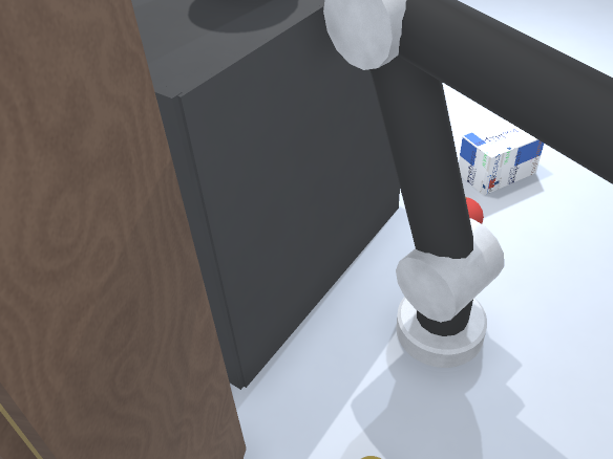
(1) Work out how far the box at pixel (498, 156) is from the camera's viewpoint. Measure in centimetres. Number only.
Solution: 88.1
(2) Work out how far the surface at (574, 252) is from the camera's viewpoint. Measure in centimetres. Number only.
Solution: 82.8
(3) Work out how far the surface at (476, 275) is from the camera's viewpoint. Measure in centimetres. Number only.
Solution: 62.3
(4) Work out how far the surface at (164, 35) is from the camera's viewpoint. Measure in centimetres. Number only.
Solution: 50.9
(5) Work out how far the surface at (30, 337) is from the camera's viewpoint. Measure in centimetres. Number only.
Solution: 26.4
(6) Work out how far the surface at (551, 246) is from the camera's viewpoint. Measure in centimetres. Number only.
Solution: 83.8
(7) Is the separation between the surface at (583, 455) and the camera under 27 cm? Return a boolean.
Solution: False
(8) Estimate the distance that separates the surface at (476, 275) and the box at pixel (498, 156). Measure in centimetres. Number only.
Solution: 32.2
